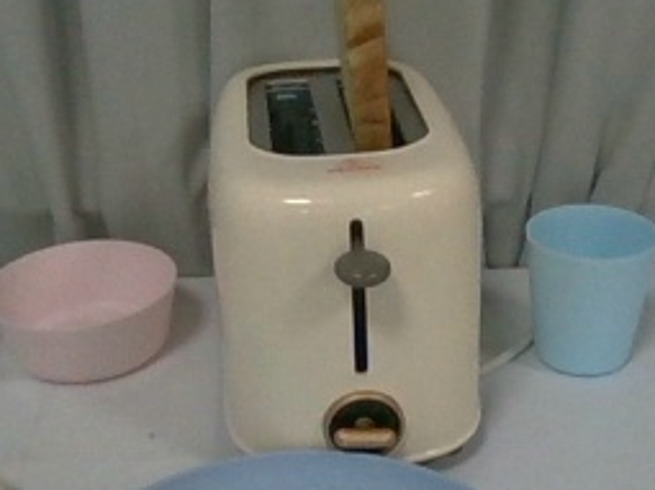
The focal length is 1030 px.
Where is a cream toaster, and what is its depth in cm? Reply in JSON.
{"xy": [348, 252], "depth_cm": 45.7}
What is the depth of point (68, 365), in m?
0.614
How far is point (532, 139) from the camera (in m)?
0.668
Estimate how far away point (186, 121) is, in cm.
65.9
